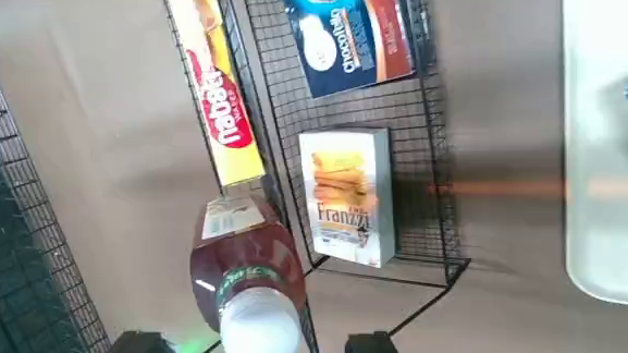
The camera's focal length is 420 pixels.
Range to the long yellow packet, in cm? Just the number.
31.0

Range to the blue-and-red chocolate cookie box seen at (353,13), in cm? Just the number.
38.5

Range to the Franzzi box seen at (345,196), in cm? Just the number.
48.3

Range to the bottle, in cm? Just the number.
25.3

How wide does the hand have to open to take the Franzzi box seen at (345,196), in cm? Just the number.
10.5

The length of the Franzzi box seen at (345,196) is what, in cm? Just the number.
16.1

